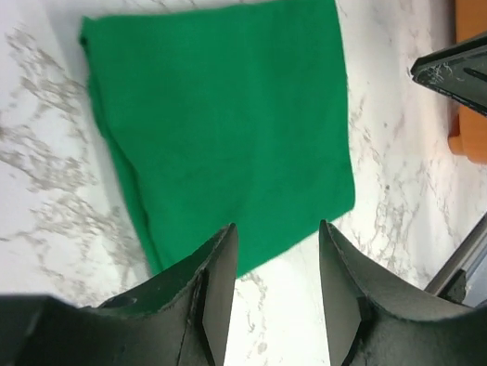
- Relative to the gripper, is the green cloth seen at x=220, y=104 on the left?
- yes
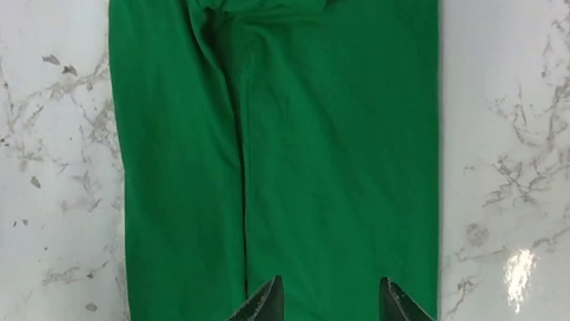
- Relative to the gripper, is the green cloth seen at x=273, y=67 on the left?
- yes
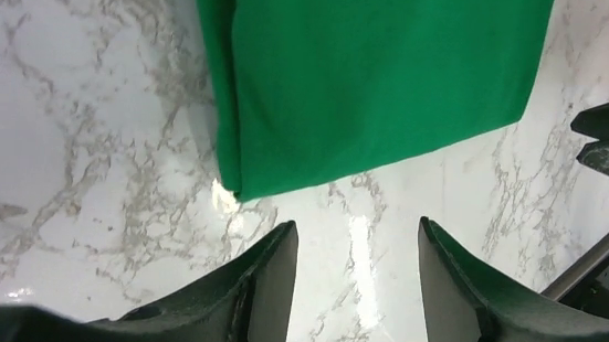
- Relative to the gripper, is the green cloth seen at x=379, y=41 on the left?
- no
